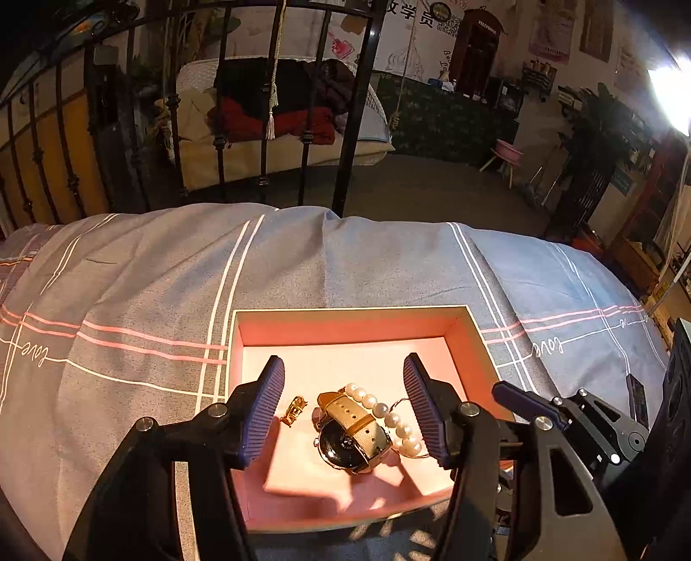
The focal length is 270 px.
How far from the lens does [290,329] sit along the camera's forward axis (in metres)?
0.20

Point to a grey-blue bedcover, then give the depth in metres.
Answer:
[129,281], 0.208 metres

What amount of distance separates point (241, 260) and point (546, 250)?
53.6 cm

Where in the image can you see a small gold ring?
(295,409)

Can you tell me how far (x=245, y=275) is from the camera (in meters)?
0.26

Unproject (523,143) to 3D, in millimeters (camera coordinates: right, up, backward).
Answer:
(2017, 1667, -2146)

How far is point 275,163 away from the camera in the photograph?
1.02 metres

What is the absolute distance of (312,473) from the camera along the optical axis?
6.03 inches

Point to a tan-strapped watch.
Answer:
(350,436)

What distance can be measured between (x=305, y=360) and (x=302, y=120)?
1150 mm

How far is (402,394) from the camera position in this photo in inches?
8.09

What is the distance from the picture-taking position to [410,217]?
1.39 meters

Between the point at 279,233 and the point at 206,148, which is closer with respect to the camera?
the point at 279,233

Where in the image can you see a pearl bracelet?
[391, 417]

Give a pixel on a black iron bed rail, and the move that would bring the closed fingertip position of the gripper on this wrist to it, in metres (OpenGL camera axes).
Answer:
(351, 131), offset (0.018, 0.457, -0.483)

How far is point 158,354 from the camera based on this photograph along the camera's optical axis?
179 mm

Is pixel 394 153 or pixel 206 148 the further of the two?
pixel 394 153

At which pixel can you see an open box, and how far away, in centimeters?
[350,314], 19.9 centimeters

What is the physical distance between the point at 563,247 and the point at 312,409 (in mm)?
619

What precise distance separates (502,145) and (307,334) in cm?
286.3

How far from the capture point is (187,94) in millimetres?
844

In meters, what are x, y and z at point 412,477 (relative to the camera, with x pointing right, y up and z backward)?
(0.051, -0.140, -0.159)
